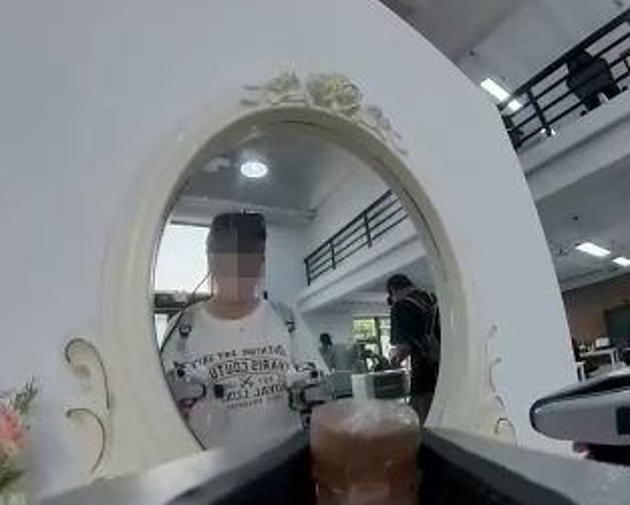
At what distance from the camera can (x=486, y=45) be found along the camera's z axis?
361.6 centimetres

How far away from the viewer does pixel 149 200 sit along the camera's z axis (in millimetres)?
324

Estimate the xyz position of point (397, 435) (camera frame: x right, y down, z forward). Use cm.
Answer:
(2.3, 5.4, 7.8)

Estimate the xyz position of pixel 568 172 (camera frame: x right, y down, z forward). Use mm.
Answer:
(2306, -810, 2235)

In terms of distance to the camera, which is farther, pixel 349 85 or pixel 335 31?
pixel 335 31

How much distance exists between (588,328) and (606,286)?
39.03 inches

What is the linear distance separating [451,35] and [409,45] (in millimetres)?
3955

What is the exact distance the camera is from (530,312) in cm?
61.8

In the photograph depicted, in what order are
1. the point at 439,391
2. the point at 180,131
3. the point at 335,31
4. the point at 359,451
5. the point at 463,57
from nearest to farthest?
the point at 359,451 → the point at 180,131 → the point at 439,391 → the point at 335,31 → the point at 463,57

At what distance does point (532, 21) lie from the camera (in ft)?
10.15

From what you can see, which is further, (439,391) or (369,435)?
(439,391)

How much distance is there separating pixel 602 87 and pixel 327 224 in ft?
12.23

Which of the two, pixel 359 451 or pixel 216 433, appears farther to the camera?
pixel 216 433

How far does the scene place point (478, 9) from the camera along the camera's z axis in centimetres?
314.4

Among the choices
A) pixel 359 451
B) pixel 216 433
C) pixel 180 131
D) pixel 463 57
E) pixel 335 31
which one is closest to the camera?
pixel 359 451

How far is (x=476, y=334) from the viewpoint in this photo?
46.8 centimetres

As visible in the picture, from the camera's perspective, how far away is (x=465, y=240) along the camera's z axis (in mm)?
554

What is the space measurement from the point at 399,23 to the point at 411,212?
32.54 inches

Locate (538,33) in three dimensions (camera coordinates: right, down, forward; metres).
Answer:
(3.055, -3.275, 3.218)

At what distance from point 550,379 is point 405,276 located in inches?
20.04

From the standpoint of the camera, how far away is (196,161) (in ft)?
1.24

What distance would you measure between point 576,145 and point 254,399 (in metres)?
3.24

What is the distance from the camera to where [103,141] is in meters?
0.34
